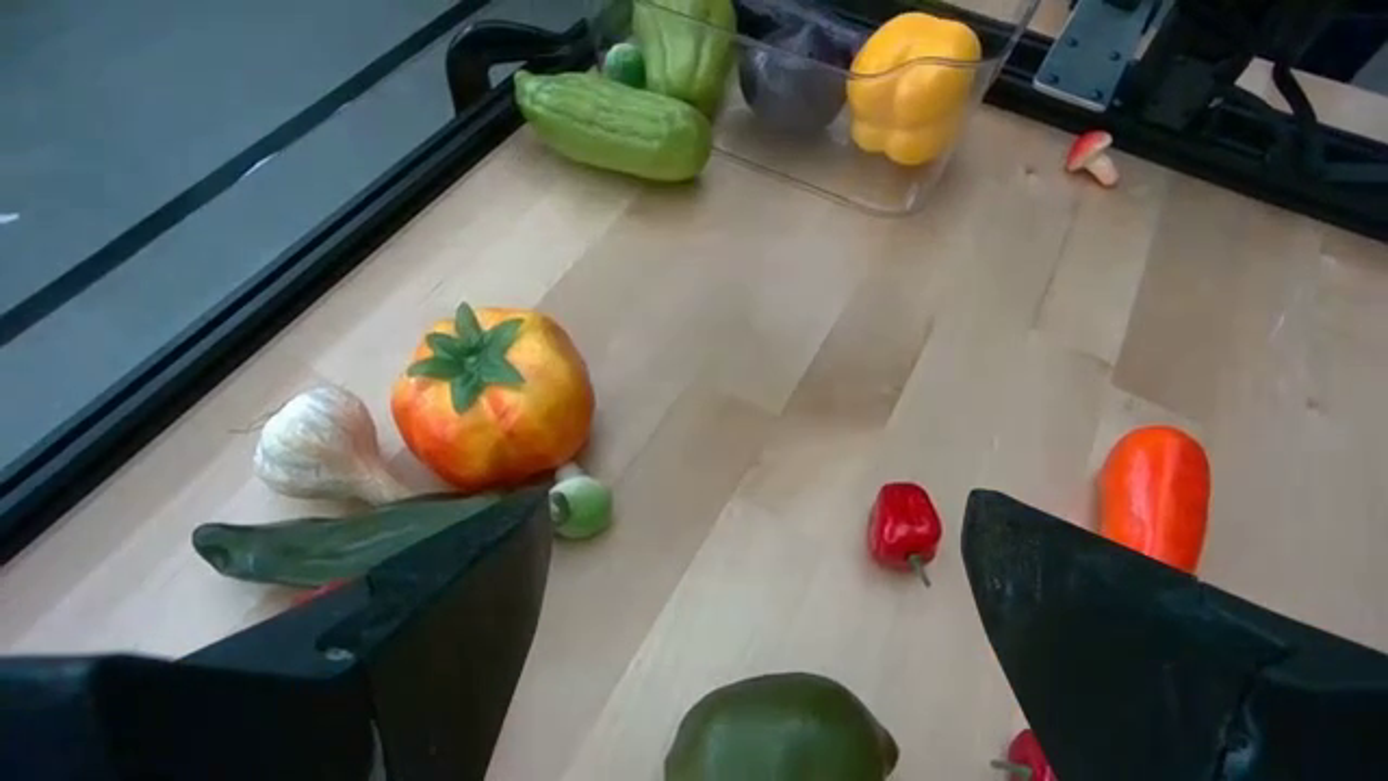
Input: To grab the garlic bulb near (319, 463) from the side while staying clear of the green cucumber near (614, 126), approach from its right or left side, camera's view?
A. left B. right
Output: A.
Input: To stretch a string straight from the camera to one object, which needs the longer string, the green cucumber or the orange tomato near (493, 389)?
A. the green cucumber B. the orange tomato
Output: A.
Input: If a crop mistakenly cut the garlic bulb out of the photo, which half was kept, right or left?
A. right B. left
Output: A.
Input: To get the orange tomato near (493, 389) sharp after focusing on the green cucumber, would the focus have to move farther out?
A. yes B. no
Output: B.
